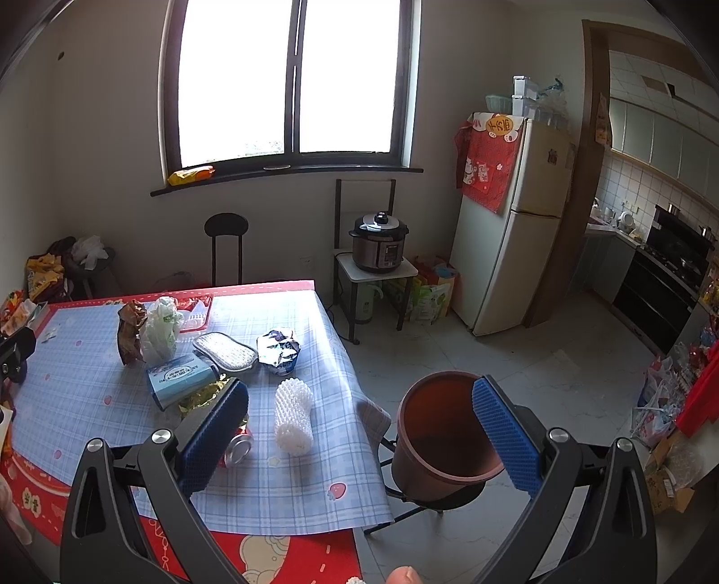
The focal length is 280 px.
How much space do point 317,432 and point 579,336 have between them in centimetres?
231.5

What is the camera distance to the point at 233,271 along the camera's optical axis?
5.031ft

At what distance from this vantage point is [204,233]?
1346mm

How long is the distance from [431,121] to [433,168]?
31.1cm

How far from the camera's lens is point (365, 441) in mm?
380

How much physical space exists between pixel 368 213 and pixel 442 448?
1.377 meters

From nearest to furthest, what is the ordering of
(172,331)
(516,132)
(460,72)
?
(172,331) → (516,132) → (460,72)

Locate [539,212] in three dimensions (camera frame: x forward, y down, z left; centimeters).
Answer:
(124.0, -47.7, -100.5)

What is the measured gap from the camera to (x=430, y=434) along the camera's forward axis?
2.026 ft

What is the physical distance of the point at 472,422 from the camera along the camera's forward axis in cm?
58.0

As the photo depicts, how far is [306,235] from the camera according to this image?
158.8 centimetres

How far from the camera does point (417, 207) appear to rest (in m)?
1.710

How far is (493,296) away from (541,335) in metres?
0.686

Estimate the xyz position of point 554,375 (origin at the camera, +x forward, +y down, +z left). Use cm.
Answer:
(141.1, 49.9, -127.5)

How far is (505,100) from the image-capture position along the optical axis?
106.0cm

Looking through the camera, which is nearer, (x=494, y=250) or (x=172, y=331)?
(x=172, y=331)

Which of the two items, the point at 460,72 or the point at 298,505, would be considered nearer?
the point at 298,505
